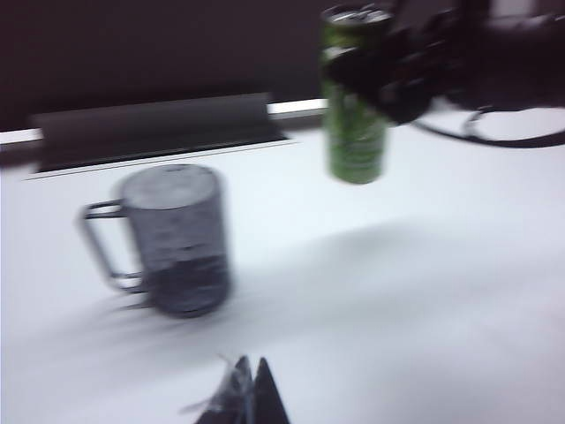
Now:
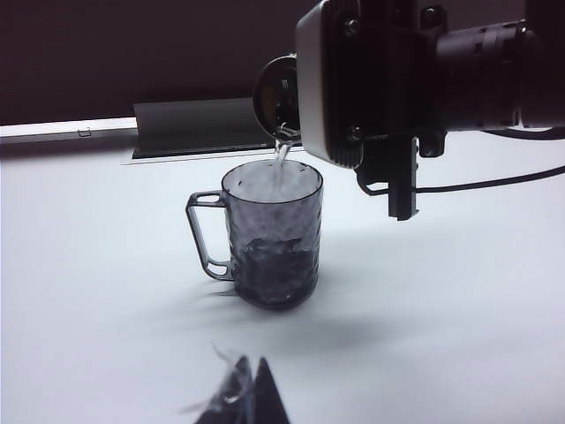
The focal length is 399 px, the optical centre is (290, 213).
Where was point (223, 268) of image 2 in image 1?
[136, 280]
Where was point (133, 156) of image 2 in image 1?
[38, 170]
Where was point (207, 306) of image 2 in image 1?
[119, 321]
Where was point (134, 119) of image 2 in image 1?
[38, 130]
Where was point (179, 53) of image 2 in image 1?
[80, 58]
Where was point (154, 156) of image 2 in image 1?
[61, 168]
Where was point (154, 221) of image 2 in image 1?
[59, 238]
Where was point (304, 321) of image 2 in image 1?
[220, 324]
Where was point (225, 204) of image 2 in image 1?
[127, 213]
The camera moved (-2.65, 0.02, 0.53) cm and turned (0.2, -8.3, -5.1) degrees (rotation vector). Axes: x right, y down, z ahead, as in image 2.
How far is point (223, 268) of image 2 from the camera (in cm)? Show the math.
Match in image 1: (136, 280)
Lens distortion: small
Without the rotation = (136, 280) rotated by (-0.2, 8.3, 5.1) degrees = (194, 268)
Disparity in x = 194 - 223 = -29 px
Pixels from centre = 194 - 290 = -96 px
Depth = (focal length × move right - pixels from centre × move ahead) / disparity = (399 × (-2.65) - (-96) × 0.53) / (-29) = (-1057.35 - (-50.88)) / (-29) = -1006.47 / (-29) = 34.7 cm
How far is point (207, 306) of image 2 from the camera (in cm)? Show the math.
Match in image 1: (119, 321)
Lens distortion: small
Without the rotation = (119, 321) rotated by (-0.2, 8.3, 5.1) degrees = (175, 305)
Disparity in x = 175 - 207 = -32 px
Pixels from centre = 175 - 290 = -115 px
Depth = (focal length × move right - pixels from centre × move ahead) / disparity = (399 × (-2.65) - (-115) × 0.53) / (-32) = (-1057.35 - (-60.95)) / (-32) = -996.4 / (-32) = 31.1 cm
